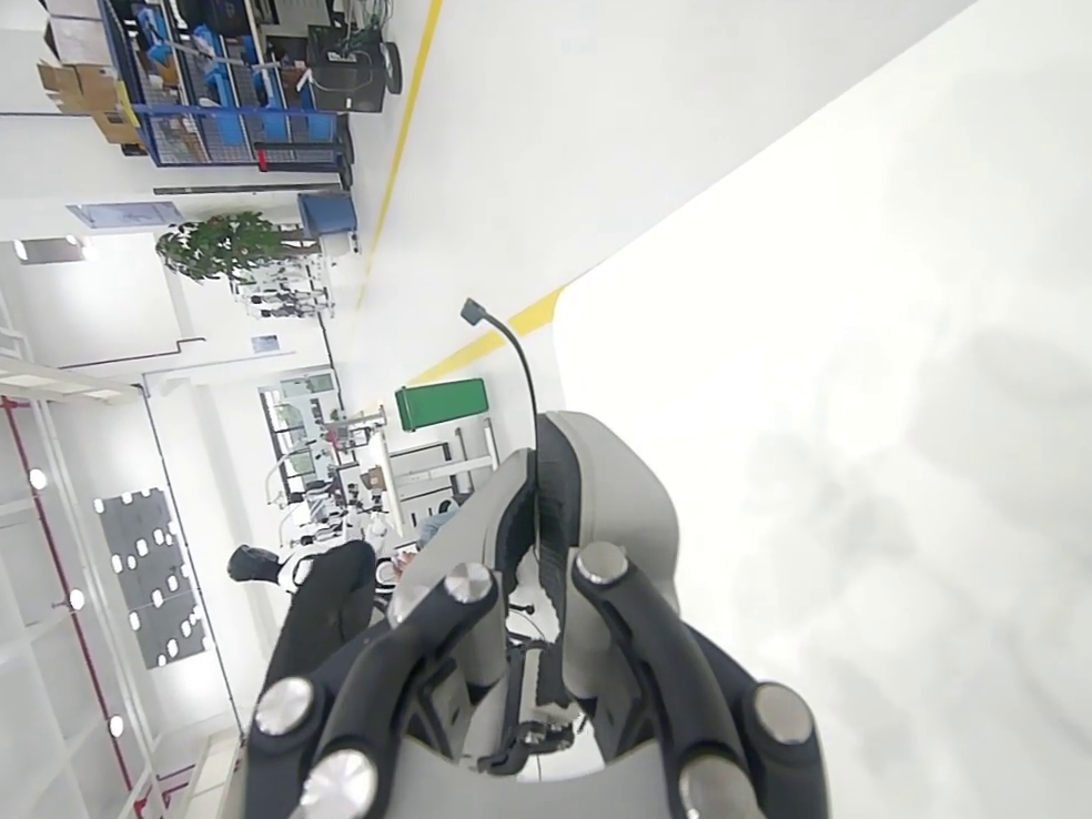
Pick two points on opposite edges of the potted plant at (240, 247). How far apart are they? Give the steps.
True span ≈ 123.2 cm
Endpoints: (164, 265), (297, 234)
Span in pixels = √((297 − 164)² + (265 − 234)²) = 137 px
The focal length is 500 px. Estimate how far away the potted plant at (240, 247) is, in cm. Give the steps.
Depth = focal length × true span / span in pixels = 500 × 123.2 / 137 = 449.6 cm
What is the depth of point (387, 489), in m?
2.707
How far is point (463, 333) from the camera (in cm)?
277.2
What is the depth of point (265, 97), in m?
3.779
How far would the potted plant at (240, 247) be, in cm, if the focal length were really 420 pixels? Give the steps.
Depth = focal length × true span / span in pixels = 420 × 123.2 / 137 = 377.7 cm
